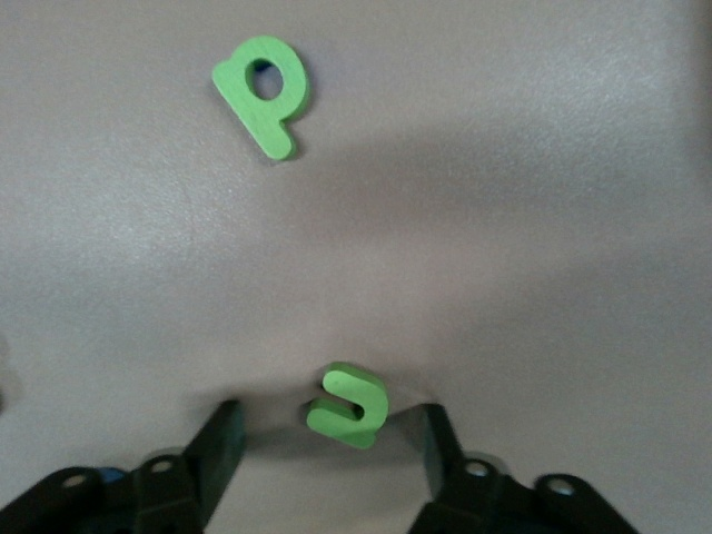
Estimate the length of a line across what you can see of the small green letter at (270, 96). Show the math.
Real size ~ 2.3 cm
Edge pixels: (241, 119), (305, 71)
Size in the image = sqrt((305 - 241)**2 + (119 - 71)**2) = 80 px
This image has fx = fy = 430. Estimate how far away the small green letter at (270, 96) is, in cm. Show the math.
Distance = focal length * real size / size in the image = 430 * 2.3 / 80 = 12.4 cm
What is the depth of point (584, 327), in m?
0.145
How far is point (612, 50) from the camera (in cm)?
12.9
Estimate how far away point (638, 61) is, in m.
0.130
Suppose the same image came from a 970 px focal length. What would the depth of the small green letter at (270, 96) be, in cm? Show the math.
Distance = focal length * real size / size in the image = 970 * 2.3 / 80 = 27.9 cm
